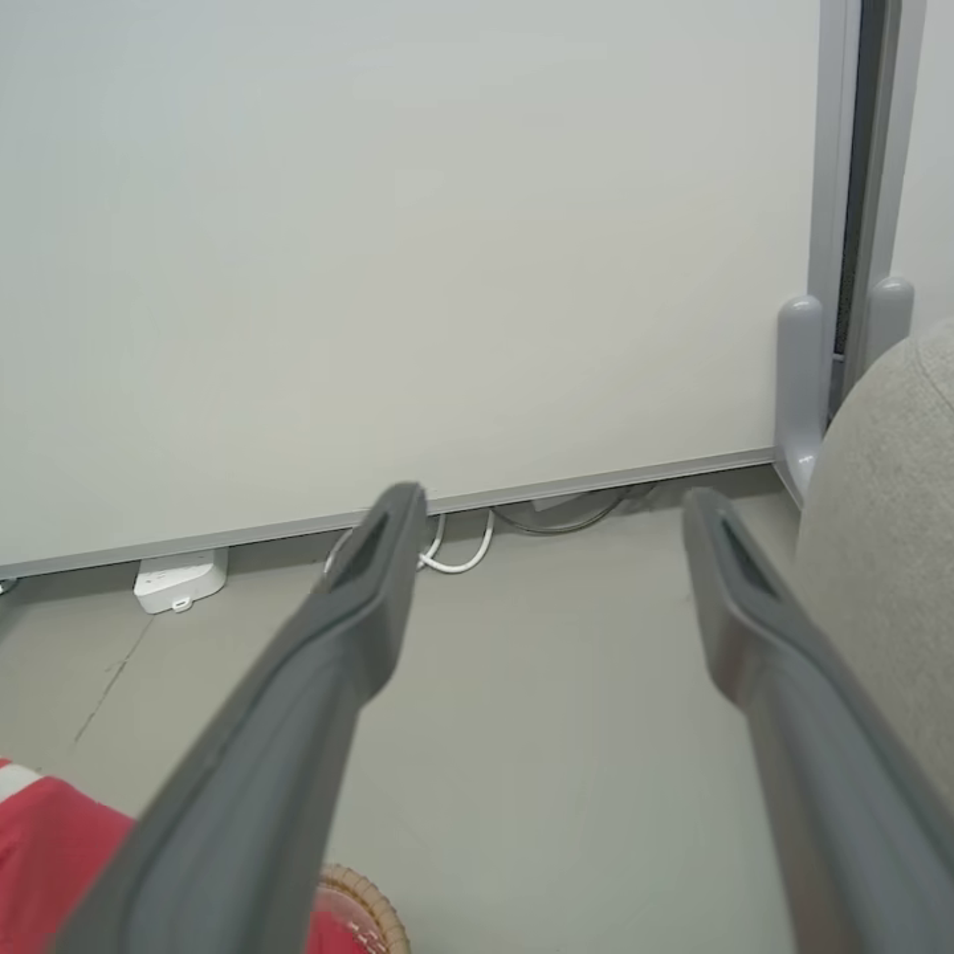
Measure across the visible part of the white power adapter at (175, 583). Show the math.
Real size ≈ 10.0 cm
Opposite edges: (134, 589), (225, 576)
Apparent size = √((225 − 134)² + (589 − 576)²) = 92 px
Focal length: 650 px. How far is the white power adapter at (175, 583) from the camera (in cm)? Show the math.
Depth = focal length × real size / apparent size = 650 × 10.0 / 92 = 70.7 cm
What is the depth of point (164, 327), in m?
0.568
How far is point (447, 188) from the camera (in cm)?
50.8
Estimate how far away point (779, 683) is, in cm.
7.2
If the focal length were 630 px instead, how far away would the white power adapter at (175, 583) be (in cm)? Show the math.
Depth = focal length × real size / apparent size = 630 × 10.0 / 92 = 68.5 cm
